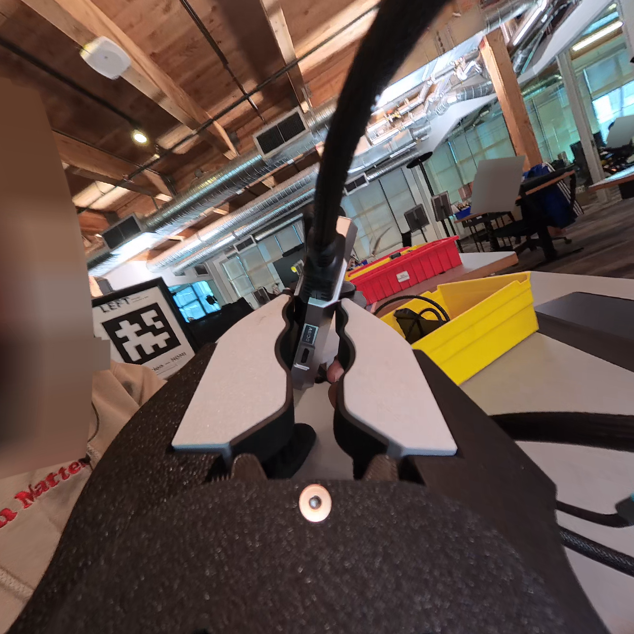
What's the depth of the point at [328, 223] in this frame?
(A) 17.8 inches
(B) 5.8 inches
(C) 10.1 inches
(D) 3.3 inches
D

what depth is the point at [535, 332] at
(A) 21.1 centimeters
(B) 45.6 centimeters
B

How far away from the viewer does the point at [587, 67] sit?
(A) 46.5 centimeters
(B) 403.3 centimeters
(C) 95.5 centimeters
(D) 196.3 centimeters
B

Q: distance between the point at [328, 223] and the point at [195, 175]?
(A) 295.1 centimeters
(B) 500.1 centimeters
B

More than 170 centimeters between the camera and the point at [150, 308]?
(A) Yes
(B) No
B

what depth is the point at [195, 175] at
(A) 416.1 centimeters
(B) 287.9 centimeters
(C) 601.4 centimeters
A

